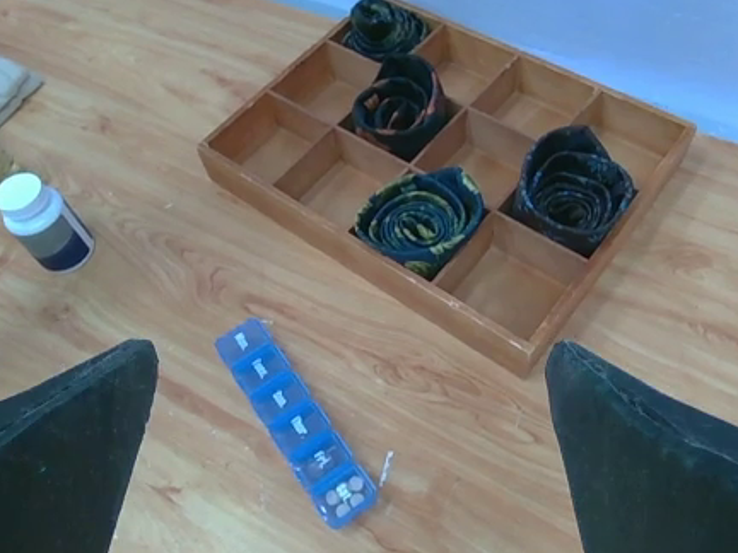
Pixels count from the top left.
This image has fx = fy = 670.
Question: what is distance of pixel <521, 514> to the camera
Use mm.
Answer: approximately 447 mm

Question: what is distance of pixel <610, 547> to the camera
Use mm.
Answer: approximately 112 mm

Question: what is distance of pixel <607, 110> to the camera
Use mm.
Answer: approximately 588 mm

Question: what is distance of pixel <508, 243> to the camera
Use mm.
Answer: approximately 538 mm

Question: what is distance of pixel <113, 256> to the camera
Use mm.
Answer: approximately 598 mm

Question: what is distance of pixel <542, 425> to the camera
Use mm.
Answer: approximately 478 mm

